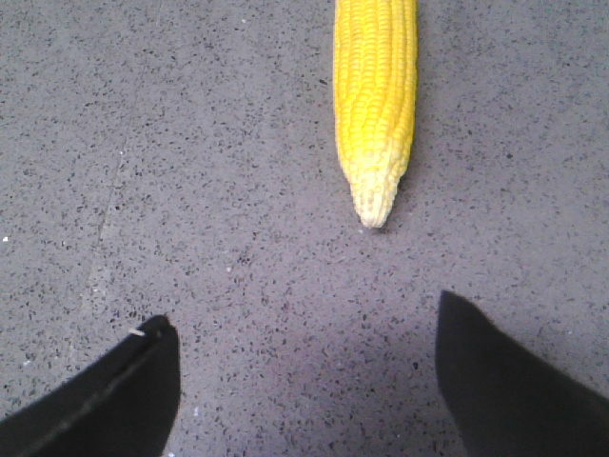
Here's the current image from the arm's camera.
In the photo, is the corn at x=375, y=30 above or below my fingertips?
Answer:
Above.
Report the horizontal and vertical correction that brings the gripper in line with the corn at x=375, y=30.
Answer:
3.8 cm right, 7.6 cm up.
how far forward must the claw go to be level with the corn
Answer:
Approximately 19.6 cm.
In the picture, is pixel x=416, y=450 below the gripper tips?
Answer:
Yes.
